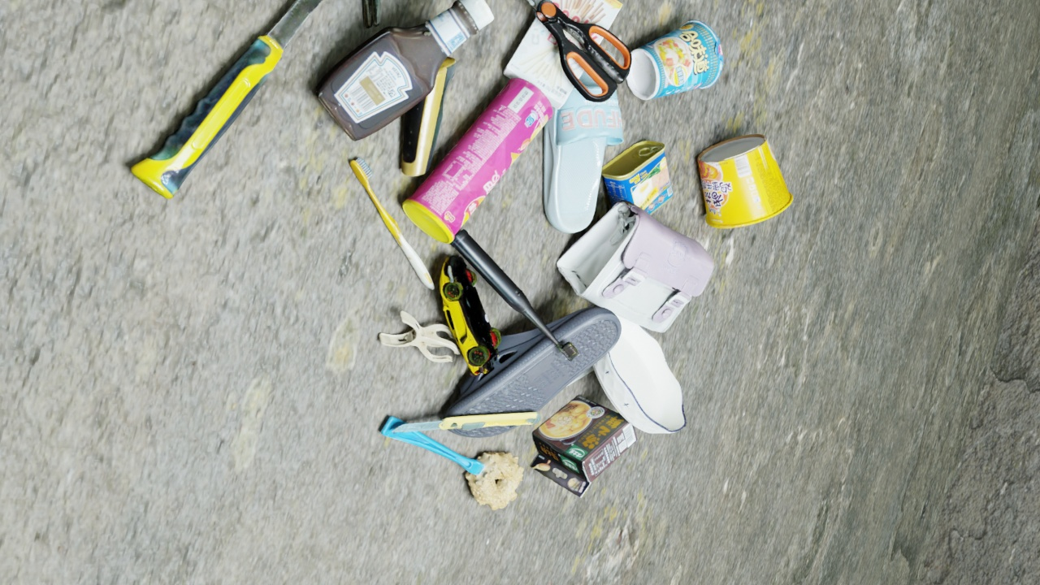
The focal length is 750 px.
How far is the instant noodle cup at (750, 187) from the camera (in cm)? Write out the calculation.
Edge pixels: (705, 216), (792, 195)
Physical size across the line of sight ~ 14.2 cm
Size in pixels = sqrt((792 - 705)**2 + (216 - 195)**2) = 89 px
Depth = focal length * physical size / size in pixels = 750 * 14.2 / 89 = 119.7 cm
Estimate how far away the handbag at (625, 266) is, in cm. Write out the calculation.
Edge pixels: (579, 237), (690, 301)
Physical size across the line of sight ~ 18.3 cm
Size in pixels = sqrt((690 - 579)**2 + (301 - 237)**2) = 128 px
Depth = focal length * physical size / size in pixels = 750 * 18.3 / 128 = 107.2 cm
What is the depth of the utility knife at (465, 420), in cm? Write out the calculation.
Edge pixels: (393, 429), (540, 416)
Physical size across the line of sight ~ 19.0 cm
Size in pixels = sqrt((540 - 393)**2 + (429 - 416)**2) = 148 px
Depth = focal length * physical size / size in pixels = 750 * 19.0 / 148 = 96.3 cm
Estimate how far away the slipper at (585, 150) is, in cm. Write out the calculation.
Edge pixels: (615, 93), (563, 232)
Physical size across the line of sight ~ 19.7 cm
Size in pixels = sqrt((615 - 563)**2 + (232 - 93)**2) = 148 px
Depth = focal length * physical size / size in pixels = 750 * 19.7 / 148 = 99.8 cm
